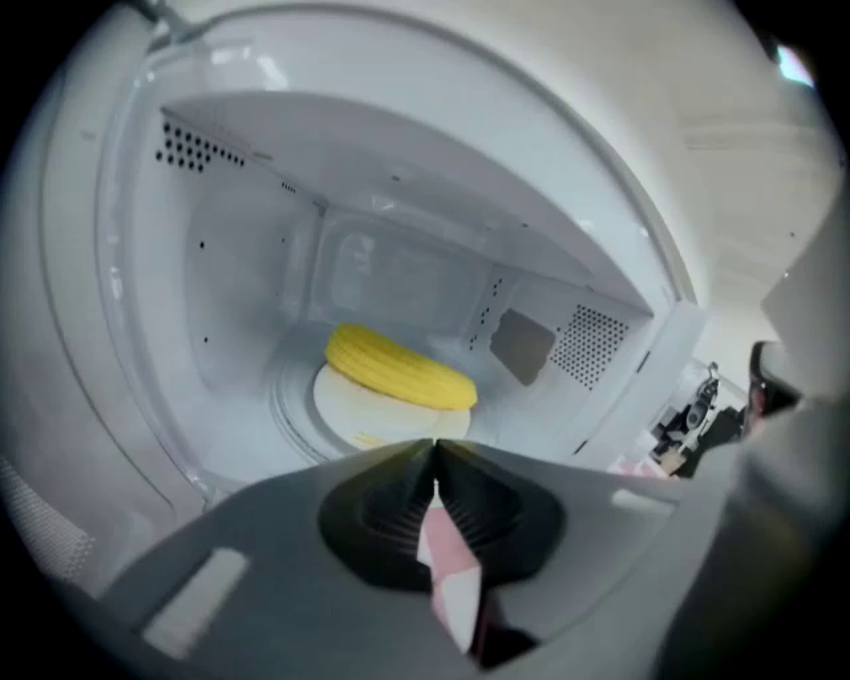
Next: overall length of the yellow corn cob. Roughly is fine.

It measures roughly 0.15 meters.

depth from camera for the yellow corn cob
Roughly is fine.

The yellow corn cob sits about 0.18 meters away.

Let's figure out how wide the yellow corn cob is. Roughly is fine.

Around 0.05 meters across.

